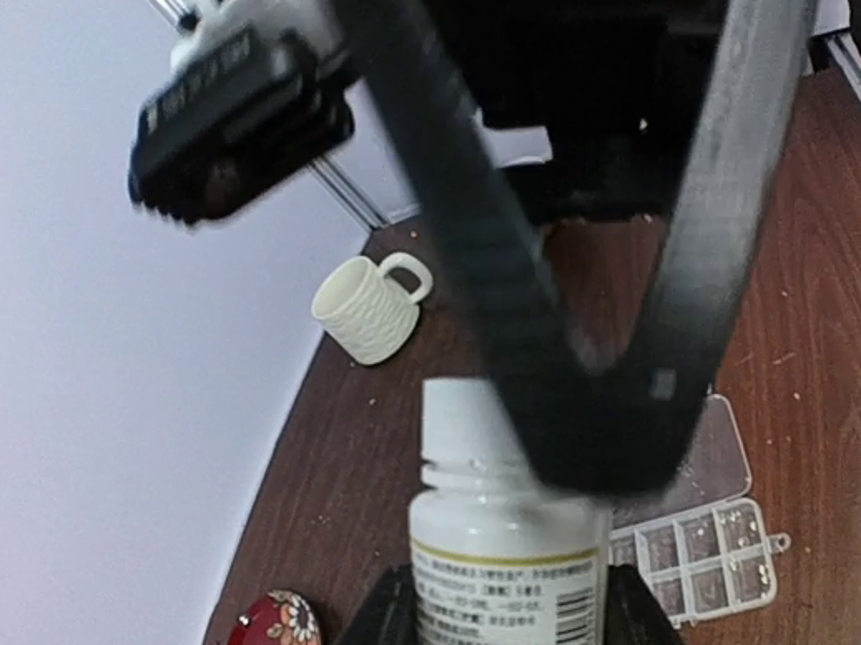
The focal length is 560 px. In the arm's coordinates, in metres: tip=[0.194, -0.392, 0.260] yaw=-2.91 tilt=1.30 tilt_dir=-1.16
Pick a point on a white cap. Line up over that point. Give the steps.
White cap: pixel (467, 428)
Spot straight below the gripper: (510, 594)
Error right in the image ≈ 0.013 m (as if seen from straight overhead; perspective puts the point's pixel left of the landing spot)
Error up in the image ≈ 0.013 m
Image right, in the arm's axes = (cos(yaw), sin(yaw)) = (cos(-2.91), sin(-2.91)) = (-0.973, -0.230)
Image up, in the arm's axes = (-sin(yaw), cos(yaw)) = (0.230, -0.973)
Move = error right × image right + error up × image up = 0.013 × (-0.973, -0.230) + 0.013 × (0.230, -0.973) = (-0.010, -0.016) m
New position = tip + move = (0.194, -0.392) + (-0.010, -0.016) = (0.184, -0.408) m
Length of the move = √((-0.010)² + (-0.016)²) = 0.019 m
Already lined up (within 0.02 m)? 0.019 < 0.02, so yes
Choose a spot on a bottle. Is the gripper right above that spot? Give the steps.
Bottle: pixel (509, 554)
Spot straight below the gripper: (510, 594)
Error right in the image ≈ 0.015 m
Error up in the image ≈ -0.003 m
Image right, in the arm's axes = (cos(yaw), sin(yaw)) = (cos(-2.91), sin(-2.91)) = (-0.973, -0.230)
Image up, in the arm's axes = (-sin(yaw), cos(yaw)) = (0.230, -0.973)
Move = error right × image right + error up × image up = 0.015 × (-0.973, -0.230) + (-0.003) × (0.230, -0.973) = (-0.015, -0.001) m
New position = tip + move = (0.194, -0.392) + (-0.015, -0.001) = (0.179, -0.393) m
Length of the move = √((-0.015)² + (-0.001)²) = 0.015 m
Lined up (within 0.02 m)? 0.015 < 0.02, so yes
